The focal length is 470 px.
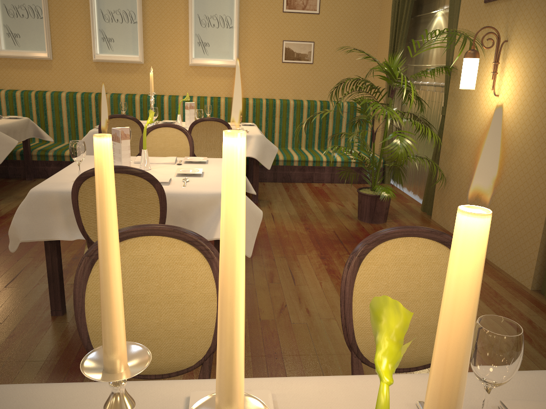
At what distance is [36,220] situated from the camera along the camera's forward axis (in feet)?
8.07

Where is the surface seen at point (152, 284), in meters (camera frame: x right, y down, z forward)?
(-0.34, 0.23, 1.35)

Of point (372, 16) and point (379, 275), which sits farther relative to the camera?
point (372, 16)

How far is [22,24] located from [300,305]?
5594 mm

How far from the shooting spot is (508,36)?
359 centimetres

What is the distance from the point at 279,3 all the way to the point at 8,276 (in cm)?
487

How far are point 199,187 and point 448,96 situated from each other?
303 cm

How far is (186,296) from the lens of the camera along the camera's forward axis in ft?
4.47

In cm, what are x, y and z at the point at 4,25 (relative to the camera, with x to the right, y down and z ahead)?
(-350, -233, 616)

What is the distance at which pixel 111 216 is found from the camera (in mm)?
440

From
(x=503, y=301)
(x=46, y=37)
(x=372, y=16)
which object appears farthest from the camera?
(x=372, y=16)

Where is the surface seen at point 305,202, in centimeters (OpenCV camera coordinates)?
(36, -3, 530)

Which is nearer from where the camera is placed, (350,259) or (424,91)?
(350,259)

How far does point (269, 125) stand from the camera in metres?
0.30

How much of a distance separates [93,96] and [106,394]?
5.99 metres

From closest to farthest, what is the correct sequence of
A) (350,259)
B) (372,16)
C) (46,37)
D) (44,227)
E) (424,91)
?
(350,259) → (44,227) → (424,91) → (46,37) → (372,16)

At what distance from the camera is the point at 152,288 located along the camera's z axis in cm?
135

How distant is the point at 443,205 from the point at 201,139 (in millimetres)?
2438

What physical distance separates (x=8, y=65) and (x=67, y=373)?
543 cm

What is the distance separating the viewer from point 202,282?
53.8 inches

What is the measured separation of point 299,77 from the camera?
21.8 ft

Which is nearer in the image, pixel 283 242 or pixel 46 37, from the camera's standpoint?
pixel 283 242

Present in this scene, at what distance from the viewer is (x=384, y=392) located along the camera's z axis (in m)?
0.55
